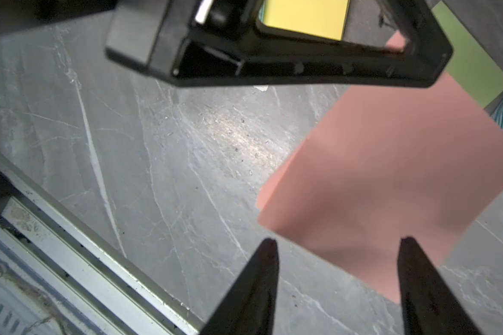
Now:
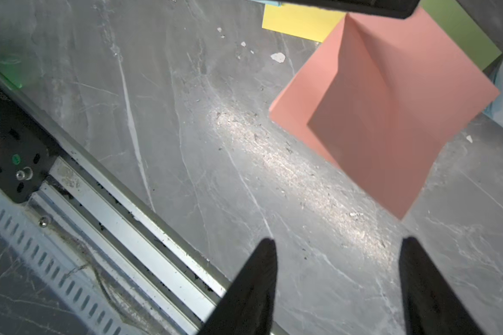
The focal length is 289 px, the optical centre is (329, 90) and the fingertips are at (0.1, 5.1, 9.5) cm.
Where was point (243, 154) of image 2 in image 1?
[223, 193]
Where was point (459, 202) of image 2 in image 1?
[464, 245]
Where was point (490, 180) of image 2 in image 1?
[497, 220]
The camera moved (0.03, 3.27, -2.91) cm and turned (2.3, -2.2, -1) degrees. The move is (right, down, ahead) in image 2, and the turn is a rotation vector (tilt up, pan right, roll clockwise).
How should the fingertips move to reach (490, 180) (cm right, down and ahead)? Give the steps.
Match in image 1: (497, 220)
Lens distortion: small
Without the rotation = (497, 220) rotated by (-2.3, 2.2, 1) degrees = (513, 241)
Parallax in y = 241 − 180 = 61 px
Pixels from centre = 241 − 90 = 151 px
Depth = (focal length × move down − pixels from centre × move ahead) / parallax = (289 × 3.27 − 151 × (-2.91)) / 61 = (945.03 − (-439.41)) / 61 = 1384.44 / 61 = 22.7 cm
Right of the camera ≈ 12.6 cm
Down from the camera ≈ 6.6 cm
From the fingertips = (right, down, depth) − fingertips = (12.6, 6.6, 22.7) − (0.1, 5.1, 9.5) = (12.5, 1.5, 13.2) cm
Between the fingers? no
